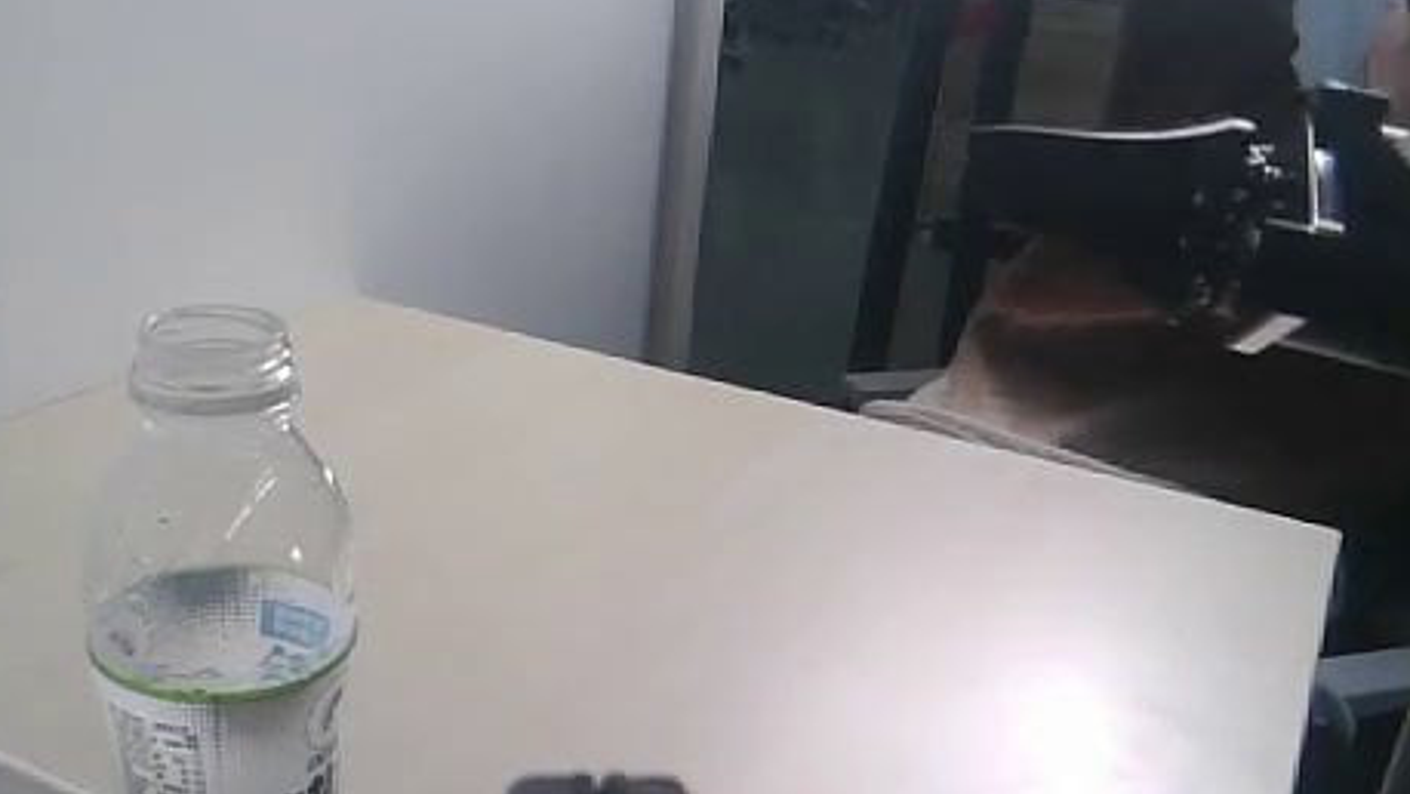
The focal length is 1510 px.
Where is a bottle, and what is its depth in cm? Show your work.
Position in the image: (226, 706)
Endpoints: (106, 707), (340, 707)
Span in the image = 340 - 106 = 234 px
Real span: about 5.8 cm
Depth = focal length * real span / span in the image = 1510 * 5.8 / 234 = 37.4 cm
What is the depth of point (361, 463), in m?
0.883
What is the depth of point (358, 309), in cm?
116.2
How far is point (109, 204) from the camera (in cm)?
89.8
